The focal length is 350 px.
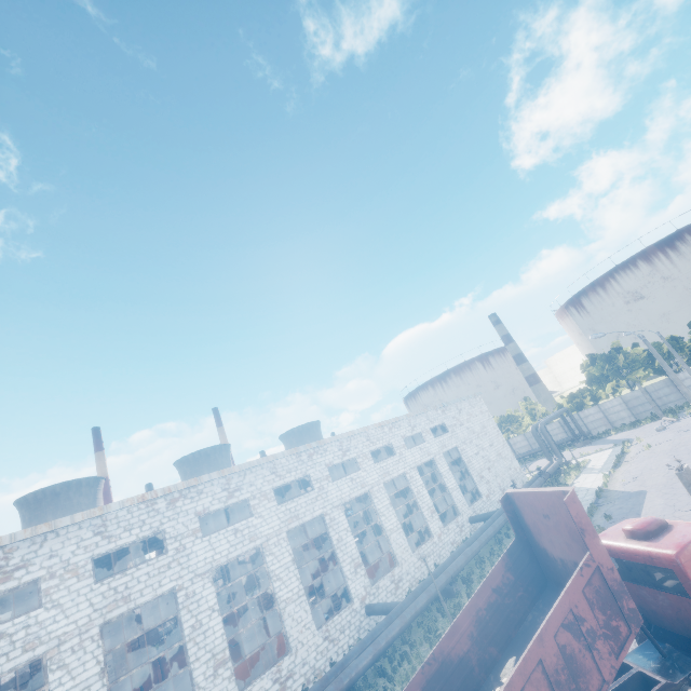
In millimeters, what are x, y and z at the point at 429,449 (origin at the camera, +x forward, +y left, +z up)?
(32031, -7758, -9659)

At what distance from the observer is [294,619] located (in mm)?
18078

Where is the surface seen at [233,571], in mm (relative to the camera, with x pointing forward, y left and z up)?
(32812, 10613, -21482)

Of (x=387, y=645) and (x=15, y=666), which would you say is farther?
(x=387, y=645)

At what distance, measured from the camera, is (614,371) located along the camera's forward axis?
4800cm

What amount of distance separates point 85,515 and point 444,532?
2427 centimetres

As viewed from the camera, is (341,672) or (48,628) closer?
(48,628)

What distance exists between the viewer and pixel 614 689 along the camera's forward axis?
7.82 m

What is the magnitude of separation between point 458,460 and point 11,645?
3289cm

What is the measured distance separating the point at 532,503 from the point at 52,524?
1825 cm

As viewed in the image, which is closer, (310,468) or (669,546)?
(669,546)

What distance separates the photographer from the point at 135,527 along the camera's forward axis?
52.8ft

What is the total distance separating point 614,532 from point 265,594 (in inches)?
1361

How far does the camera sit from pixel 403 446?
30.1 meters

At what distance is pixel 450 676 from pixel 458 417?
3066 cm

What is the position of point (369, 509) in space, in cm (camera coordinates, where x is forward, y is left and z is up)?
(4469, -314, -2116)

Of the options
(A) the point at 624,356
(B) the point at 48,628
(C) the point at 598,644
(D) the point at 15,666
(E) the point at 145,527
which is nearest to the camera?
(C) the point at 598,644

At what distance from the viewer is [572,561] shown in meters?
8.69

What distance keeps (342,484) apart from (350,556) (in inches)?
172

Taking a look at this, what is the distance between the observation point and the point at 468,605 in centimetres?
953

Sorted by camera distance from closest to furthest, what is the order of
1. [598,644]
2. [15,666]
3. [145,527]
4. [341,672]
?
[598,644]
[15,666]
[341,672]
[145,527]

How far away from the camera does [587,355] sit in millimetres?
56375

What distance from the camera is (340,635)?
19.0 m
